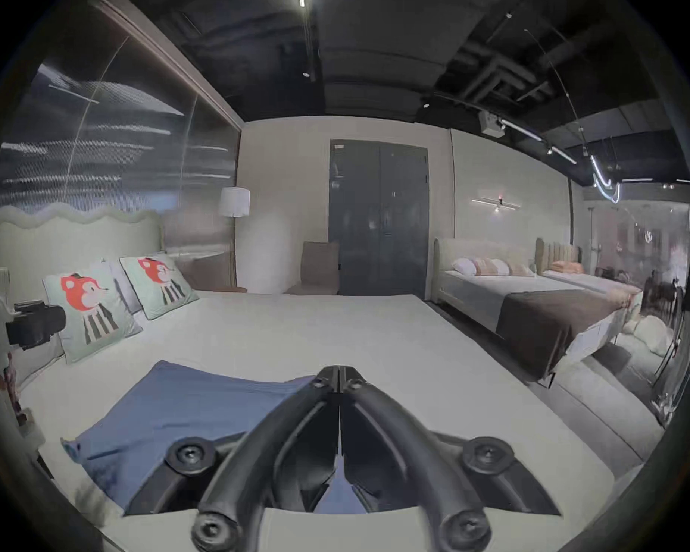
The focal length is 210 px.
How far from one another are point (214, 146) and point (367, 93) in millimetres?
2019

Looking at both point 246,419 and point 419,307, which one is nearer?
point 246,419

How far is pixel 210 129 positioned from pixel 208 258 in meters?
1.57

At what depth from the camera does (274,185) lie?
2685mm

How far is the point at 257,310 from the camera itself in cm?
103.5

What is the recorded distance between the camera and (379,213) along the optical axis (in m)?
2.84

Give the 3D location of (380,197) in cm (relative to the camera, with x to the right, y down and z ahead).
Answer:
(49.0, -109.4, 280.4)

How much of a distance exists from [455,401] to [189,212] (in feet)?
8.08

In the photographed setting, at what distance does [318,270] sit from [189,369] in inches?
62.79

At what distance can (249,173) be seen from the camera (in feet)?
8.63

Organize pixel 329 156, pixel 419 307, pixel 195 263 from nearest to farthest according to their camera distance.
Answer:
1. pixel 419 307
2. pixel 195 263
3. pixel 329 156

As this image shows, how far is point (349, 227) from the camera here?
2.85m

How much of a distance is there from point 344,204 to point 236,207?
1415 mm

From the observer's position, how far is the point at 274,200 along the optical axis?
8.903 ft

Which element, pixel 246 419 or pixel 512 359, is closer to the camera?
pixel 246 419

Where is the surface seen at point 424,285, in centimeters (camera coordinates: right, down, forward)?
(119.6, 14.9, 306.7)

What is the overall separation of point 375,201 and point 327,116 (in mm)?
1513

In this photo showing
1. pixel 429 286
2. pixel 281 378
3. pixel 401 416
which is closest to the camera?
pixel 401 416

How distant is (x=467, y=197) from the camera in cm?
280.4

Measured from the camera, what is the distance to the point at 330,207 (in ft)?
9.16

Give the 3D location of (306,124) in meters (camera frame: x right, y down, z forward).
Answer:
(-0.563, -2.220, 2.554)

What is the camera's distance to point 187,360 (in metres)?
0.52

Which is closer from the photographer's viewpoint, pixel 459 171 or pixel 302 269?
pixel 302 269
